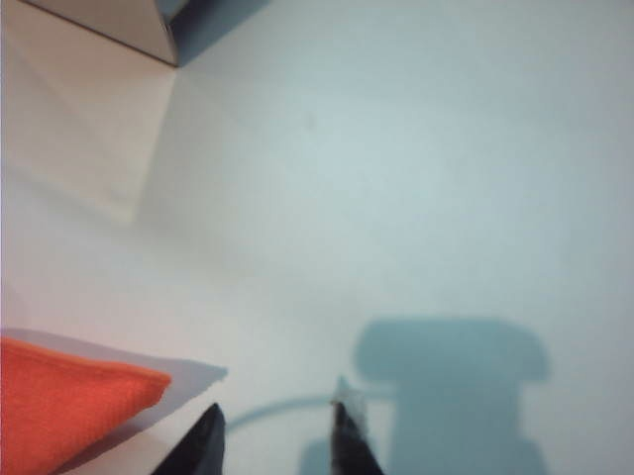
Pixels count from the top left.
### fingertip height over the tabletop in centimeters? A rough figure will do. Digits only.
12

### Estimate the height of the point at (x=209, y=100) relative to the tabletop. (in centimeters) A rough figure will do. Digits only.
0

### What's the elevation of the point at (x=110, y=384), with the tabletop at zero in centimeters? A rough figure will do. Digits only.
4

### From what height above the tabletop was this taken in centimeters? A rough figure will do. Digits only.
22

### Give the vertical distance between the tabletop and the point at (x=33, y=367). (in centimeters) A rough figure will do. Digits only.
4

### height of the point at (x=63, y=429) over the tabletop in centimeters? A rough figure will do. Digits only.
4

